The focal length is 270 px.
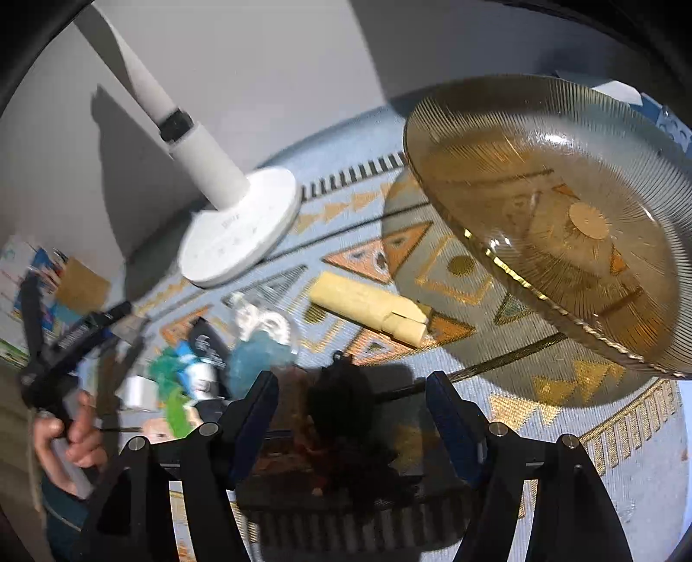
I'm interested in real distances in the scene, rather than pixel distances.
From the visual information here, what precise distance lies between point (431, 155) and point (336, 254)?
101 mm

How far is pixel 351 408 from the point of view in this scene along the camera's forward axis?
12.6 cm

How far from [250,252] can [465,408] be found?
199 mm

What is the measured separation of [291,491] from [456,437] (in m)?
0.113

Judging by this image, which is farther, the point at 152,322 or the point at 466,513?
the point at 152,322

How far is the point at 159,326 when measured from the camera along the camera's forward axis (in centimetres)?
25.0

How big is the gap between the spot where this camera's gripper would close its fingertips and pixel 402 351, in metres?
0.039

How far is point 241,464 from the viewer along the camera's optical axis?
2.57 inches

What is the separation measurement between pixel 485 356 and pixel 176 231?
0.417m

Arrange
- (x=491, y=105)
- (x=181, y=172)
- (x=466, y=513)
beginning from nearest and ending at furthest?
(x=466, y=513), (x=491, y=105), (x=181, y=172)

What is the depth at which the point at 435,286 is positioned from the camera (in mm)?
162

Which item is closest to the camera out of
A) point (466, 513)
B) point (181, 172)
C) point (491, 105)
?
point (466, 513)

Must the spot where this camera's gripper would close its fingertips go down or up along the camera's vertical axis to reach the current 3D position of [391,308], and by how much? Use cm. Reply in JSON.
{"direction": "up", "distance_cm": 3.5}

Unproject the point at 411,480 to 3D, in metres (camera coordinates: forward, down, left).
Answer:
(0.116, 0.091, -0.033)

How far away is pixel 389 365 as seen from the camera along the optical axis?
15.0 centimetres

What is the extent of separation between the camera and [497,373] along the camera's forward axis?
0.414 ft

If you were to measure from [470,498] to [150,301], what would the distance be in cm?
38.4

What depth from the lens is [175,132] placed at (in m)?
0.177

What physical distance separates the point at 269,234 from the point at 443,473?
215 mm

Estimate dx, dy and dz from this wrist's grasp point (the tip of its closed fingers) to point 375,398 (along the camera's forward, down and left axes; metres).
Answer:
(0.014, 0.015, -0.014)

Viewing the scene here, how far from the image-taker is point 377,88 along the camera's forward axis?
23.5 centimetres

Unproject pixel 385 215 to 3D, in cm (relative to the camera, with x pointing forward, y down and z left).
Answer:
(20.3, -7.3, -2.9)

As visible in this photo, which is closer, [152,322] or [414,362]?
[414,362]

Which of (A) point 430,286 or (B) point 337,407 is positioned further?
(A) point 430,286

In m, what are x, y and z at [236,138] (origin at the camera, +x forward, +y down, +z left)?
(0.261, -0.207, 0.138)

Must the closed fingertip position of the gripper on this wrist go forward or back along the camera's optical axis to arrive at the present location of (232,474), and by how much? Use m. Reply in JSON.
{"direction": "back", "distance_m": 0.070}

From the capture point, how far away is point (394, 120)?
260mm
